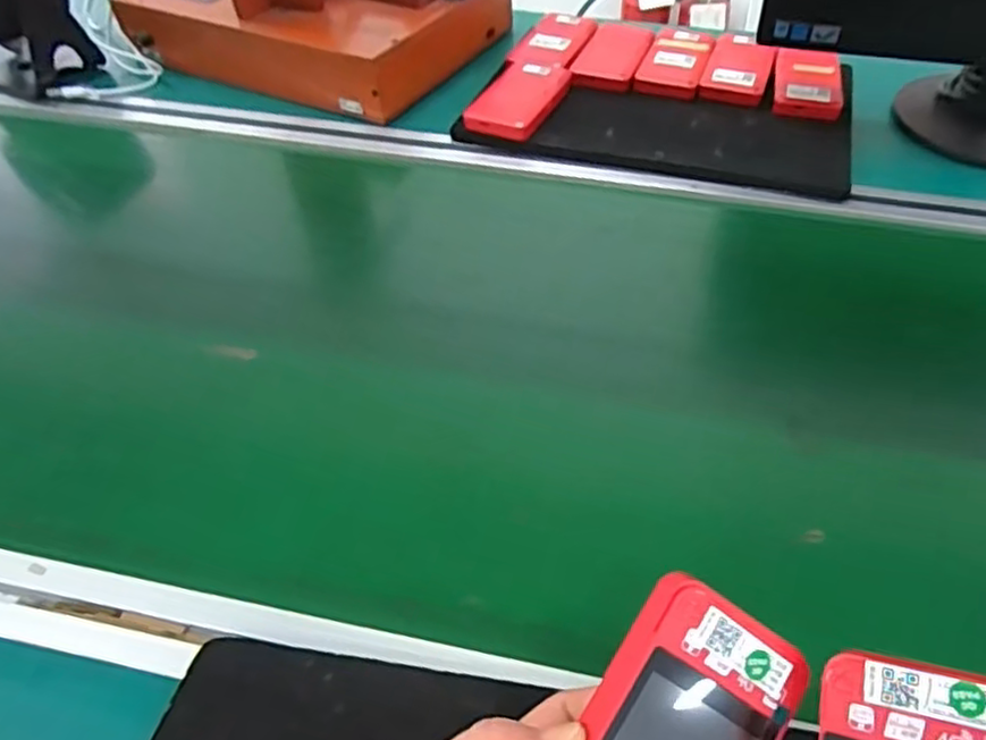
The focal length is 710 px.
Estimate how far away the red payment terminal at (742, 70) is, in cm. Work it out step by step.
Endpoints: (733, 35), (714, 101)
True size ≈ 6.9 cm
Apparent size = sqrt((733 - 714)^2 + (101 - 35)^2) = 69 px
Distance = focal length * true size / apparent size = 710 * 6.9 / 69 = 71.0 cm
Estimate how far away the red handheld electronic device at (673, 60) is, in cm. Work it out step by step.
Endpoints: (682, 29), (659, 95)
True size ≈ 7.1 cm
Apparent size = sqrt((682 - 659)^2 + (95 - 29)^2) = 70 px
Distance = focal length * true size / apparent size = 710 * 7.1 / 70 = 72.0 cm
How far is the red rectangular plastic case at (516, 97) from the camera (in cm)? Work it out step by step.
Endpoints: (463, 125), (569, 70)
True size ≈ 11.3 cm
Apparent size = sqrt((569 - 463)^2 + (125 - 70)^2) = 119 px
Distance = focal length * true size / apparent size = 710 * 11.3 / 119 = 67.4 cm
